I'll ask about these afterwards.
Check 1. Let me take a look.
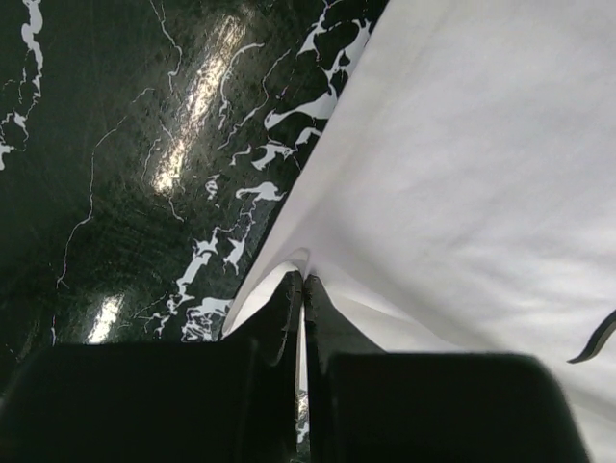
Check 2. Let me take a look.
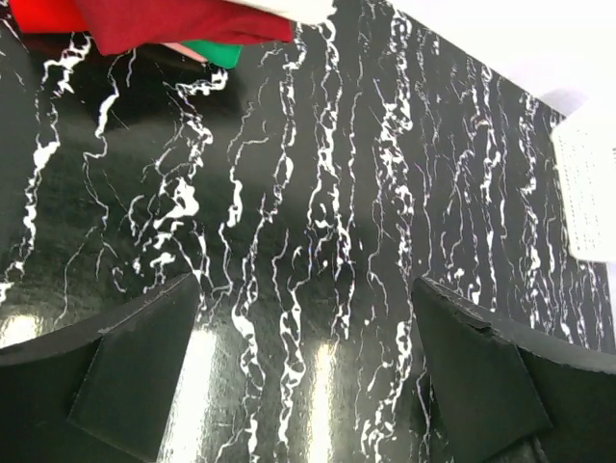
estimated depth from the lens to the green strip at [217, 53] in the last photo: 0.387 metres
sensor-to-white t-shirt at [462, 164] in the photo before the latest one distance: 0.174 metres
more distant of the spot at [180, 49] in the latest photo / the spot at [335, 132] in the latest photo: the spot at [335, 132] in the latest photo
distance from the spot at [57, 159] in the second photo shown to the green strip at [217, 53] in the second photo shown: 0.185 metres
